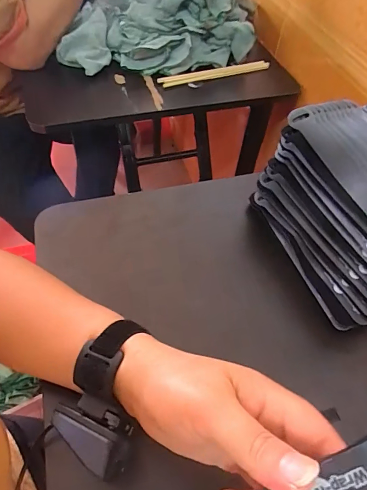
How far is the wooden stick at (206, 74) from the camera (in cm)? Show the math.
Edge pixels: (159, 83), (269, 63)
Real size ≈ 20.8 cm
Apparent size = sqrt((269 - 159)^2 + (83 - 63)^2) = 112 px
Focal length ≈ 350 px
Depth = focal length * real size / apparent size = 350 * 20.8 / 112 = 65.0 cm
